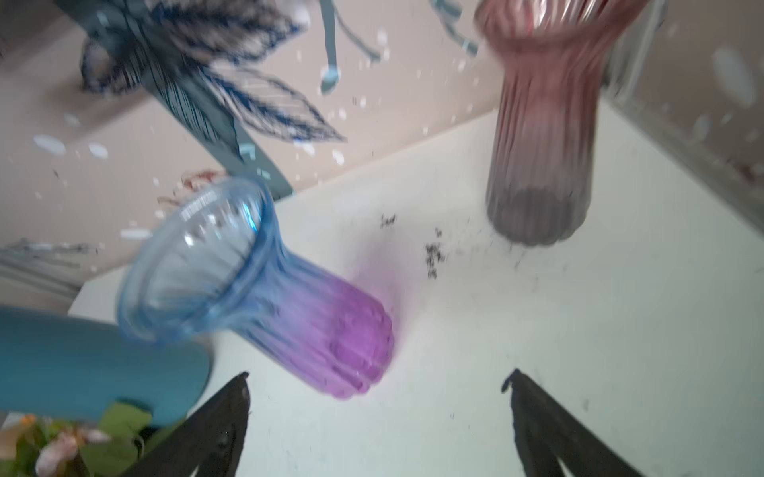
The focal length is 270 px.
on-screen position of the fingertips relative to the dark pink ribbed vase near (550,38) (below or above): Below
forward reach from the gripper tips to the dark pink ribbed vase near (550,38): 12.7 cm
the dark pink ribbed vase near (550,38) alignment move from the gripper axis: Right 10.3 cm, then up 11.3 cm
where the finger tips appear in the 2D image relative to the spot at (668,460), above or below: Above
